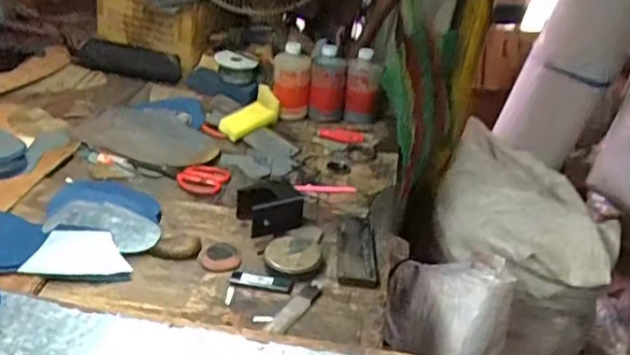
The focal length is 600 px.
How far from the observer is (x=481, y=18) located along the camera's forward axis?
1.850 meters

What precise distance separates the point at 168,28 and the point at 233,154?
14.21 inches

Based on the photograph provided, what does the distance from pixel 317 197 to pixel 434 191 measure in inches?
20.12

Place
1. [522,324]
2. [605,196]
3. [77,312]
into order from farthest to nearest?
[605,196] > [522,324] > [77,312]

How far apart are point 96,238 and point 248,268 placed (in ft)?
0.692

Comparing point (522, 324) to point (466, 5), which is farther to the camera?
point (466, 5)

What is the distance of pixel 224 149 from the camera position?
3.693 feet

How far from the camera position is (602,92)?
7.170 ft

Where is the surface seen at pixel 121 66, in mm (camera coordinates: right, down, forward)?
(-458, -263, 1421)

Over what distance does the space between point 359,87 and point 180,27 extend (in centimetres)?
40.2

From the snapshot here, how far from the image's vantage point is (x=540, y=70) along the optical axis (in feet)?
6.777

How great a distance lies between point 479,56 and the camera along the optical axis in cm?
201.7

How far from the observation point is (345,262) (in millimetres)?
832

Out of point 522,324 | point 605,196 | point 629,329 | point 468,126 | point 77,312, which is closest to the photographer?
point 77,312

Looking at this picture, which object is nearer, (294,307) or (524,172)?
(294,307)

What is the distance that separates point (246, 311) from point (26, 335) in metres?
0.249

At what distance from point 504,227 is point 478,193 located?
0.319 ft

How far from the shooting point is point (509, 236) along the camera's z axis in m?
1.231

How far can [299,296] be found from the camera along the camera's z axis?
76.9cm

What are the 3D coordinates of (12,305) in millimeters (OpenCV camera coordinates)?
(-351, 149, 696)

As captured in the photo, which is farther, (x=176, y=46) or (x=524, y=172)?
(x=524, y=172)

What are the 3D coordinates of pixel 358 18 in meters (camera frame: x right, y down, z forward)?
(0.136, -0.498, 1.872)

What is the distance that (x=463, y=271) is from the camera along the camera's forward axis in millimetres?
1062
